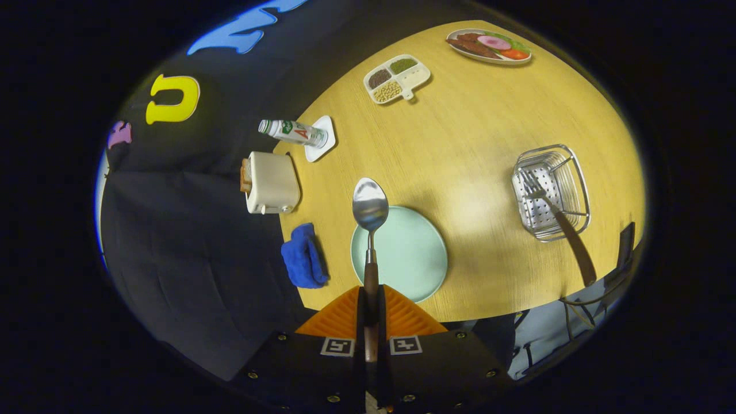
(1) Camera distance of the round table seen at <460, 132>? No need to be exact. Spell it out.
Solution: twenty-six centimetres
(2) Identify the one closer to the camera: the white plastic bottle seen at <293, 132> or the spot at <349, 86>.
Solution: the white plastic bottle seen at <293, 132>
(3) From the viewpoint of this shot, is the spot at <402, 306> under 20 centimetres away?
Solution: yes
(4) please estimate depth for the crumpled blue cloth seen at <301, 259>
No need to be exact. Spell it out.
Solution: forty-three centimetres
(5) Depth estimate for the cream-coloured boxy toaster seen at <273, 183>, please. No need to be exact. Spell it out.
Solution: forty-four centimetres
(6) The white square coaster seen at <329, 126> or the spot at <505, 212>: which one is nearer the camera?
Solution: the spot at <505, 212>
(7) How far is the spot at <313, 263> from me, looking through this camera? No need to be exact. Spell it out.
Solution: forty-four centimetres
(8) So is the spot at <357, 258> further from the camera than 16 centimetres, would you say?
Solution: yes
